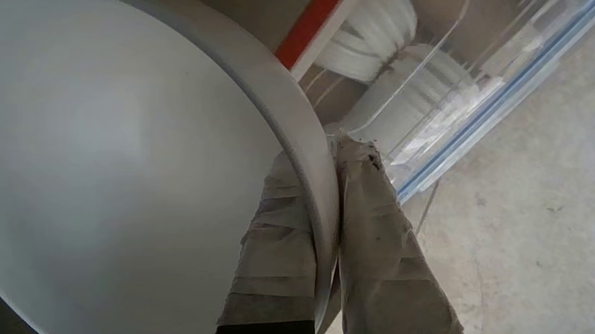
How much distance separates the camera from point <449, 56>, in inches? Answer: 13.7 in
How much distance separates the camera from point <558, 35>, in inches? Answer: 11.7 in
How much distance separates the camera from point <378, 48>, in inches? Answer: 14.8 in
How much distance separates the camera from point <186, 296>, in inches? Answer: 6.8 in
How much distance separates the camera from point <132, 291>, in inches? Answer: 6.9 in
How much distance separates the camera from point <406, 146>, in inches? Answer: 14.5 in
